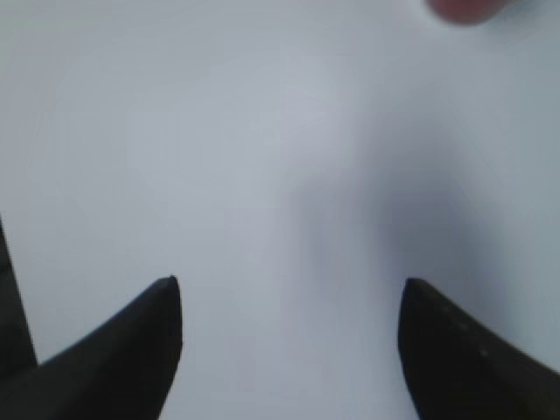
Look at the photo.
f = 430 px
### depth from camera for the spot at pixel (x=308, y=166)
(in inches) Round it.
11 in

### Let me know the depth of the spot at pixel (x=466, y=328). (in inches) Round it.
4 in

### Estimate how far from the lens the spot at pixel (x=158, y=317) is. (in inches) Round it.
4 in

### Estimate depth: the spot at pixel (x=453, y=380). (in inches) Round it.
3 in

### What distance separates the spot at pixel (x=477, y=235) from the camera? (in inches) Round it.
11 in

